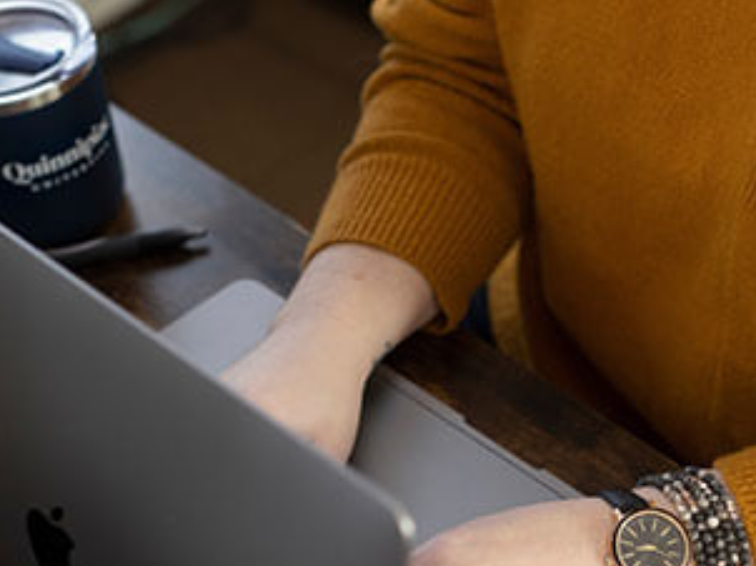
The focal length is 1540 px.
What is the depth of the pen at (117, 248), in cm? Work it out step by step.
Edges: (54, 259), (207, 234)
Real span across the view: about 10.4 cm
Span in the image = sqrt((207 - 54)^2 + (259 - 234)^2) = 155 px
Depth = focal length * real span / span in the image = 1540 * 10.4 / 155 = 103.3 cm
